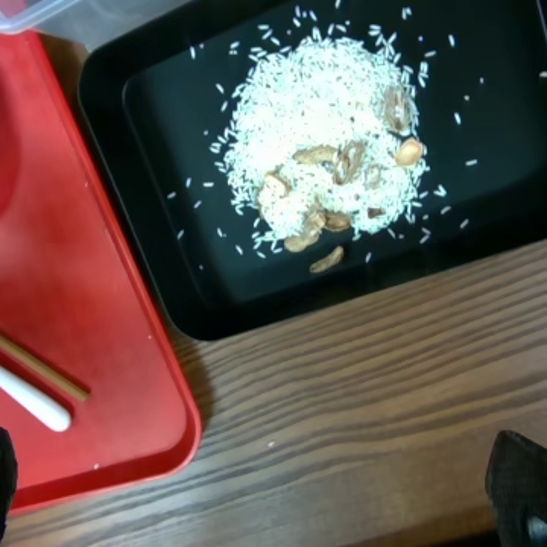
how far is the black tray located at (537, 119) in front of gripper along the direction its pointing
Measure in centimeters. 22.3 centimeters
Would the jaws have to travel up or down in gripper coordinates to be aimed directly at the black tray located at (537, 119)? Up
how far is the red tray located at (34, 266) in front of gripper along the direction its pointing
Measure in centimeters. 25.8 centimeters
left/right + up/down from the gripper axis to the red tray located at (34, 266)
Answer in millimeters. 161 millimeters left / 75 millimeters down
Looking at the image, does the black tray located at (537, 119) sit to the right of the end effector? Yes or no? Yes
